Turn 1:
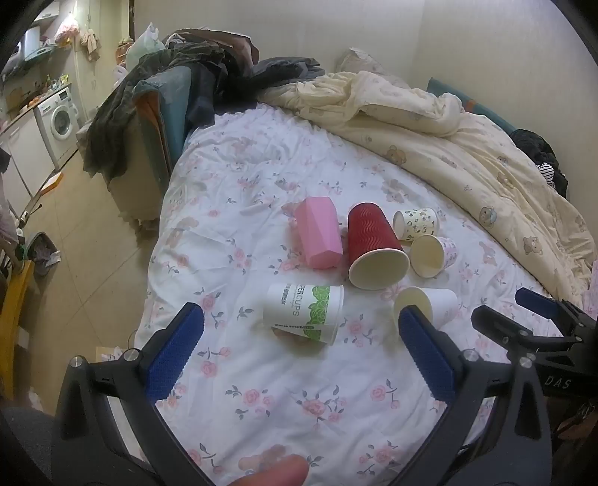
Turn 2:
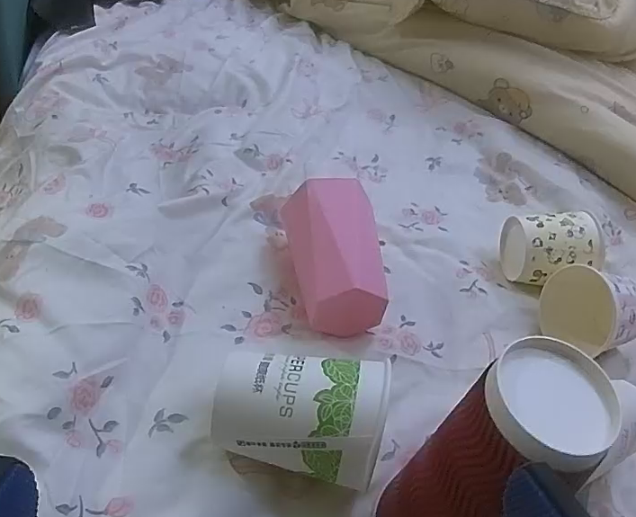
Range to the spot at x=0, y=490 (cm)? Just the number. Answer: 8.5
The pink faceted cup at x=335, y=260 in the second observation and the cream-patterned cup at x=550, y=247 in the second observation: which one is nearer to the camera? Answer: pink faceted cup
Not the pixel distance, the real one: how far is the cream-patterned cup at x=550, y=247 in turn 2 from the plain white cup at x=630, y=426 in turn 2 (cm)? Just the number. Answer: 16.3
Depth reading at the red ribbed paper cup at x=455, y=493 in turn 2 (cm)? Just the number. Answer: 20.6
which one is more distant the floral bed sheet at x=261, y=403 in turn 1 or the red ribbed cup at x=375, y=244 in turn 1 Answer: red ribbed cup
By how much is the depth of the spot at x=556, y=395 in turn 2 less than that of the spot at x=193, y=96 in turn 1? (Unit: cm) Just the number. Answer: 36.6
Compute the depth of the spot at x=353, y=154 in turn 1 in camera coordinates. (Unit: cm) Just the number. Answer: 57.1
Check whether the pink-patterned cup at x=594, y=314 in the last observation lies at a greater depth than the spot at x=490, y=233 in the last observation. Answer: No.
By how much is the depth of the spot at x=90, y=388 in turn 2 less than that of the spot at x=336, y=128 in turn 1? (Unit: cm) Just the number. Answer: 33.9
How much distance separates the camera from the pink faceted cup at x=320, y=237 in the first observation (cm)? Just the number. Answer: 31.1
